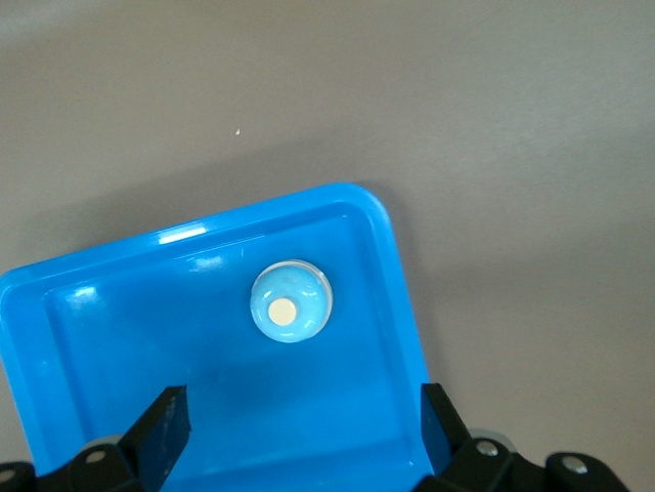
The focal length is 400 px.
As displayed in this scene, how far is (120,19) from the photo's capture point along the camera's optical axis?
1.043ft

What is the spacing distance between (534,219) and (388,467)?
0.232m

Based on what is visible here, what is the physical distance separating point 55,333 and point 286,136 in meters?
0.261

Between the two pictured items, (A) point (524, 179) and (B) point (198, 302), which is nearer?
(A) point (524, 179)

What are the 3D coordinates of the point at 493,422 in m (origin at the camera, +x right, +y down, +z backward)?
(0.134, 0.143, -0.320)

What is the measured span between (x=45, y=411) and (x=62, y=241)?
0.143 m

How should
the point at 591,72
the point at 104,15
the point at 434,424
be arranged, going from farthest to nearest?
the point at 104,15
the point at 591,72
the point at 434,424

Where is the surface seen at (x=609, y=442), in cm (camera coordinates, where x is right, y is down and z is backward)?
(22.3, 15.5, -31.3)

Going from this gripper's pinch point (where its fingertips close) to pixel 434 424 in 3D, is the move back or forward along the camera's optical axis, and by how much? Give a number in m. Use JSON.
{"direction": "back", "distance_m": 0.036}

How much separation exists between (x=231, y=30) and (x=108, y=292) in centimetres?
23.9

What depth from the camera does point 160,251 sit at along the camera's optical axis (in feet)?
0.998

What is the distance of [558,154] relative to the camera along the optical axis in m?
0.297

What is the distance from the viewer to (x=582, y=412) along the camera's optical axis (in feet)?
1.027

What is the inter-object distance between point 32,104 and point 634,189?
487 millimetres

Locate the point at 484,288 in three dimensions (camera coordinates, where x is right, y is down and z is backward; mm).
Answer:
(122, 32, -311)

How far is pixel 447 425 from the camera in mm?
117

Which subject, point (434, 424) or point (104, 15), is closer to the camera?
point (434, 424)

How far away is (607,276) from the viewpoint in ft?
0.990

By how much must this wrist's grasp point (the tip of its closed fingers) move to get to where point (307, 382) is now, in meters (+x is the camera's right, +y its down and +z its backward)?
(-0.008, 0.053, -0.166)

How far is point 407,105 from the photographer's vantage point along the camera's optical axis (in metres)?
0.303

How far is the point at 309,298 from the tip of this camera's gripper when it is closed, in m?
0.127

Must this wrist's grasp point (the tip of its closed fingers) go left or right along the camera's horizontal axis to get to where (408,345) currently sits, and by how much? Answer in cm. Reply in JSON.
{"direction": "right", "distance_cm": 6.9}

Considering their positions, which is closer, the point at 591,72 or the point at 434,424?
the point at 434,424

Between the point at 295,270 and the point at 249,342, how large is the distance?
83mm

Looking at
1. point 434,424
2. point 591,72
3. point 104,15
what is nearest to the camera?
point 434,424

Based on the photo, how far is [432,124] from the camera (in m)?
0.303

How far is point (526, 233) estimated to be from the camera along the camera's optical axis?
0.304 metres
